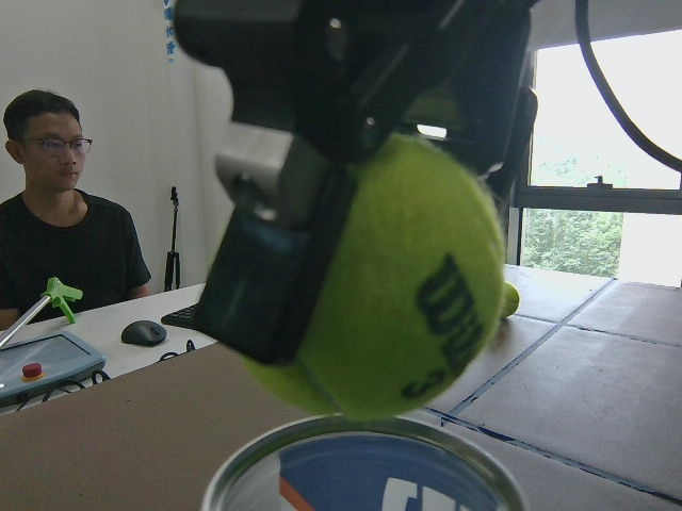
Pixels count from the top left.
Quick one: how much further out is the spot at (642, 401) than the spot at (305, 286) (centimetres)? 46.7
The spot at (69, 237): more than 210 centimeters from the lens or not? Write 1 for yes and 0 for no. 0
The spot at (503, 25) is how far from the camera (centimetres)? 15.0
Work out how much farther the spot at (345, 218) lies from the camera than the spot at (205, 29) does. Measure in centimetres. 2.8
